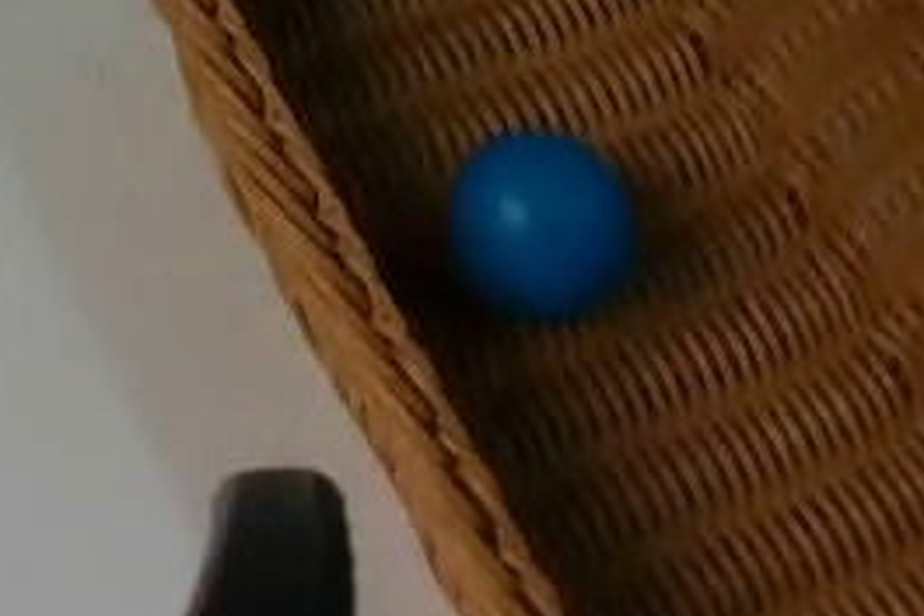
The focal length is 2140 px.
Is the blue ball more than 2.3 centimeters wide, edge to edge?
yep

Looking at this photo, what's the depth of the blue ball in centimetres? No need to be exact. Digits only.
48

